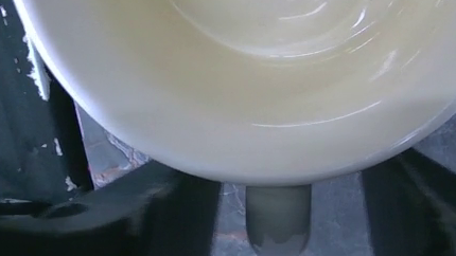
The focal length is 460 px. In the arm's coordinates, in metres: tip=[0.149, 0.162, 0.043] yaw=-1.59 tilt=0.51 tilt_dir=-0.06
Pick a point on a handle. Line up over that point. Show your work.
Handle: at (278, 205)
Going straight down, the gripper lands at: (291, 123)
Gap right in the image ≈ -0.003 m
Gap up in the image ≈ 0.003 m
Image right, in the arm's axes = (cos(yaw), sin(yaw)) = (cos(-1.59), sin(-1.59)) = (-0.019, -1.000)
Image up, in the arm's axes = (-sin(yaw), cos(yaw)) = (1.000, -0.019)
Move = gap right × image right + gap up × image up = -0.003 × (-0.019, -1.000) + 0.003 × (1.000, -0.019) = (0.003, 0.003) m
Target = tip + move = (0.149, 0.162) + (0.003, 0.003) = (0.152, 0.165) m
Distance to move = √(0.003² + 0.003²) = 0.004 m
Lined up already (within 0.02 m)? 0.004 < 0.02, so yes
